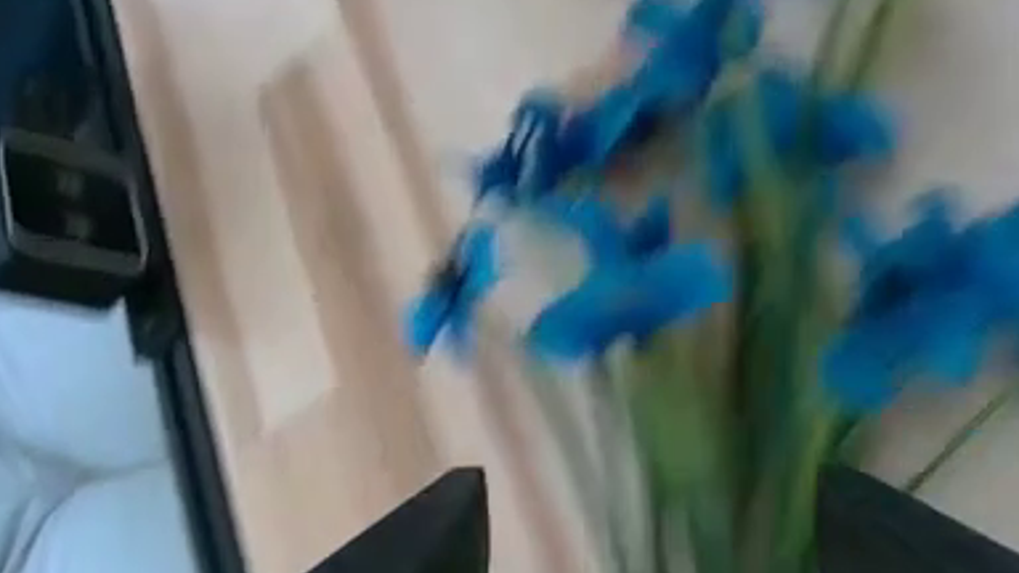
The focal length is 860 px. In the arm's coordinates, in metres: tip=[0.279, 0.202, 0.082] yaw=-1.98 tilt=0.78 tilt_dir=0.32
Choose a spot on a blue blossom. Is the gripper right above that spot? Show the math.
Blue blossom: pixel (465, 277)
Spot straight below the gripper: (848, 515)
Offset right in the picture ≈ -0.097 m
Offset up in the picture ≈ 0.064 m
Picture right, in the arm's axes = (cos(yaw), sin(yaw)) = (cos(-1.98), sin(-1.98)) = (-0.398, -0.917)
Picture up, in the arm's axes = (-sin(yaw), cos(yaw)) = (0.917, -0.398)
Move = offset right × picture right + offset up × picture up = -0.097 × (-0.398, -0.917) + 0.064 × (0.917, -0.398) = (0.097, 0.063) m
Goal = tip + move = (0.279, 0.202) + (0.097, 0.063) = (0.376, 0.265) m
Distance to move = √(0.097² + 0.063²) = 0.116 m
Lined up (within 0.02 m)? 0.116 ≥ 0.02, so no
